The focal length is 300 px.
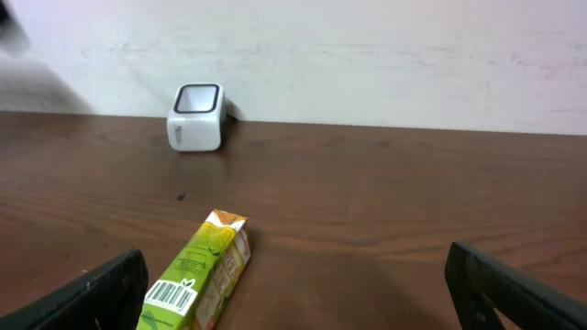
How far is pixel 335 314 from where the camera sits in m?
0.259

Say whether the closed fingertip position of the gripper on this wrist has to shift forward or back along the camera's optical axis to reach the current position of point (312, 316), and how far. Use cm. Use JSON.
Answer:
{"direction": "forward", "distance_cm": 16.3}

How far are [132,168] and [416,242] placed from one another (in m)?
0.424

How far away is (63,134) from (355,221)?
1.925ft

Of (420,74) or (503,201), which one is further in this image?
(420,74)

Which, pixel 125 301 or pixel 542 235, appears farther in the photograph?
pixel 542 235

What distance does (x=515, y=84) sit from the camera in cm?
53.0

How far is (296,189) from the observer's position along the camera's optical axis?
1.376 ft

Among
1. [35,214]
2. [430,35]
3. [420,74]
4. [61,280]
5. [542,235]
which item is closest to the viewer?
[61,280]

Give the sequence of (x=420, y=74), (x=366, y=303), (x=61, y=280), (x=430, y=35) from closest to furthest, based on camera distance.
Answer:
(x=366, y=303) < (x=61, y=280) < (x=430, y=35) < (x=420, y=74)

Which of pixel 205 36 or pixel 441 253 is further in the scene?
pixel 205 36

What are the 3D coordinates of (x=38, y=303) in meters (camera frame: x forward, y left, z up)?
(0.062, 0.053, -0.030)

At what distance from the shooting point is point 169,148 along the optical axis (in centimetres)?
52.5

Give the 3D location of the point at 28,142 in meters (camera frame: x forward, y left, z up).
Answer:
(0.557, 0.495, 0.040)

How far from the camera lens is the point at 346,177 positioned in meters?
0.443

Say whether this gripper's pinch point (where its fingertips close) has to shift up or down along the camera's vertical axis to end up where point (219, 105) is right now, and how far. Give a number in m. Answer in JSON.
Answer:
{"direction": "up", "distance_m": 0.134}

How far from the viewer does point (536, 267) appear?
299 millimetres

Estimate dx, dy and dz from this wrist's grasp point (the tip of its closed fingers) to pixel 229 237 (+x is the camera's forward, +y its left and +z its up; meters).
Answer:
(0.166, 0.053, -0.030)

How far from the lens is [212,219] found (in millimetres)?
280

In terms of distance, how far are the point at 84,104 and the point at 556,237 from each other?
2.824 ft

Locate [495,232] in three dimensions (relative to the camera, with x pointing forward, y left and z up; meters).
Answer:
(0.341, -0.237, -0.079)

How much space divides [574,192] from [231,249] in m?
0.466

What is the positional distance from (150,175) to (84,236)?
13.0cm

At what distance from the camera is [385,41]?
51.9cm

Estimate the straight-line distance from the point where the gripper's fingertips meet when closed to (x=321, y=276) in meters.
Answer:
0.214

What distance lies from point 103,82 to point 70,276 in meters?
0.476

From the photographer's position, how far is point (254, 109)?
61.9 centimetres
